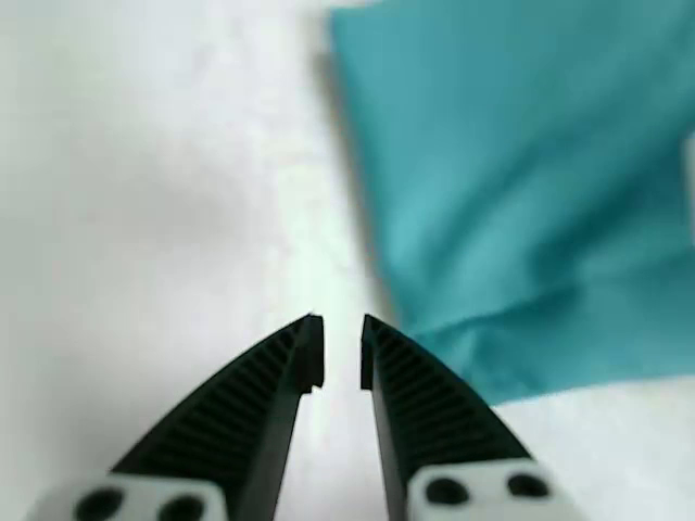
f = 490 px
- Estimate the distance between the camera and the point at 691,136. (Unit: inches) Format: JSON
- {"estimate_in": 6.7}
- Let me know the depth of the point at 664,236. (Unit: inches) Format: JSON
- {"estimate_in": 7.0}
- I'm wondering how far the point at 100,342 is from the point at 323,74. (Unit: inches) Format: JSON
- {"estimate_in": 5.7}
